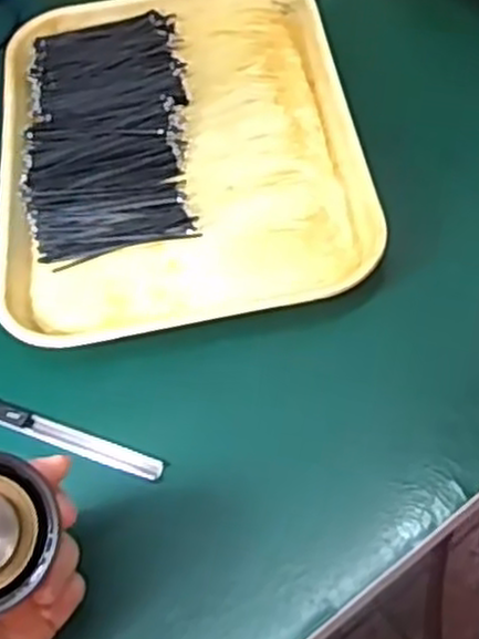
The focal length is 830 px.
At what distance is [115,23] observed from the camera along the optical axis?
24.64 inches

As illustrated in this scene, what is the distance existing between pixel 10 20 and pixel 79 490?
0.404 meters

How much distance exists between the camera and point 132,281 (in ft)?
1.645

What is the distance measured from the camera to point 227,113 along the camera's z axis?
0.573 meters

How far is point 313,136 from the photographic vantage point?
1.802 feet

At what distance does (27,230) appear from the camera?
1.728 ft

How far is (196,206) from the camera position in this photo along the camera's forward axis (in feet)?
1.714

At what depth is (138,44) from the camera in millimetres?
600

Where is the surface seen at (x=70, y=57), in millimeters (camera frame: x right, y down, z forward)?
(-123, -192, 606)

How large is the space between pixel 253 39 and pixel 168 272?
218mm

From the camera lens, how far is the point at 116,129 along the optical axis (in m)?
0.557

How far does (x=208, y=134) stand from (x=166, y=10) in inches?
5.24

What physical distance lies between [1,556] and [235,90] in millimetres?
364

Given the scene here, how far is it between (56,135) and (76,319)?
0.486 feet

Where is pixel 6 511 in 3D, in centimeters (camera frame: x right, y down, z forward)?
(-9.3, 7.5, 34.7)

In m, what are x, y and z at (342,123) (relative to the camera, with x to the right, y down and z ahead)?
(0.068, -0.130, 0.541)

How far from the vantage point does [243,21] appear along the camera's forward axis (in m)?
0.621

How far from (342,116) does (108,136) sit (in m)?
0.156
